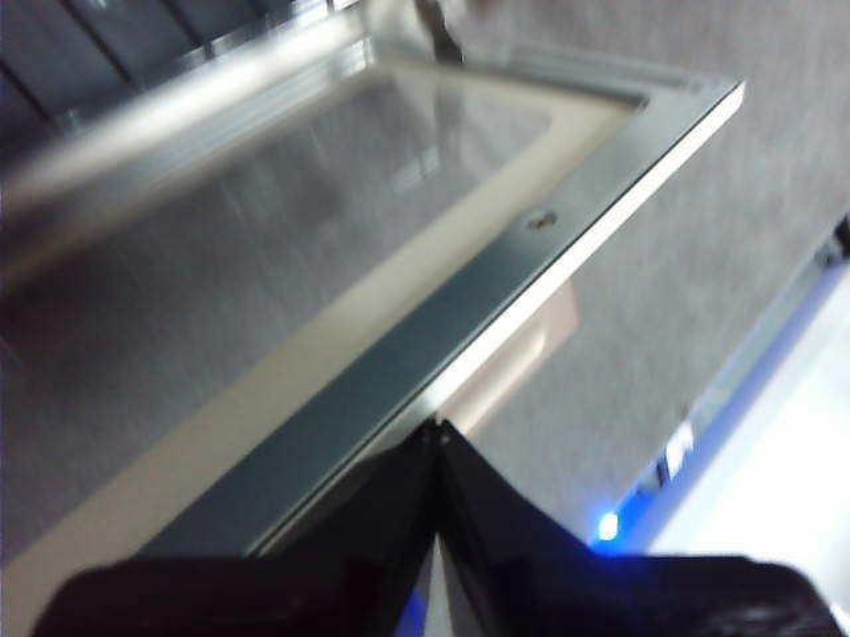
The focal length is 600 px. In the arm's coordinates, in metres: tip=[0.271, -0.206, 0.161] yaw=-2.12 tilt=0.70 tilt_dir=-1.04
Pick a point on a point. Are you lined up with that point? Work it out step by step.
Point: pixel (436, 430)
Where the gripper would land if lowered vertically: (304, 467)
Offset right in the image ≈ -0.001 m
Offset up in the image ≈ 0.006 m
Image right, in the arm's axes = (cos(yaw), sin(yaw)) = (cos(-2.12), sin(-2.12)) = (-0.522, -0.853)
Image up, in the arm's axes = (-sin(yaw), cos(yaw)) = (0.853, -0.522)
Move = offset right × image right + offset up × image up = -0.001 × (-0.522, -0.853) + 0.006 × (0.853, -0.522) = (0.006, -0.002) m
Target = tip + move = (0.271, -0.206) + (0.006, -0.002) = (0.277, -0.208) m
Distance to move = √(0.006² + (-0.002)²) = 0.006 m
Lined up (within 0.02 m)? 0.006 < 0.02, so yes
